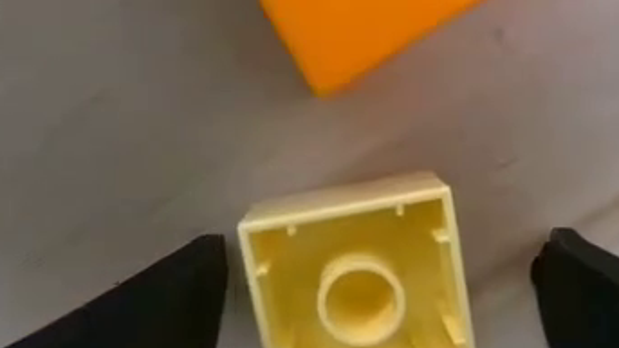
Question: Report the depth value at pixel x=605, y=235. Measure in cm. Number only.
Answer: 10.8

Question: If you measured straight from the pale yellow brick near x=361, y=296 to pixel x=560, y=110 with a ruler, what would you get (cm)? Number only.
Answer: 5.0

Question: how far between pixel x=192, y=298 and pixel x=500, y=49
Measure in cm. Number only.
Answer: 6.8

